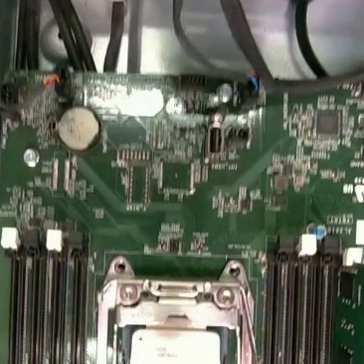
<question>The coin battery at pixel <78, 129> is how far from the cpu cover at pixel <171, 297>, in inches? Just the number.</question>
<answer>3.6</answer>
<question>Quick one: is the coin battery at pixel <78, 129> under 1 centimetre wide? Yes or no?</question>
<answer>no</answer>
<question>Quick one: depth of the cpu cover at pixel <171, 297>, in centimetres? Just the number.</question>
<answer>18.8</answer>
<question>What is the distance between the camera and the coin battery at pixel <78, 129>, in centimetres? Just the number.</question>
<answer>19.0</answer>
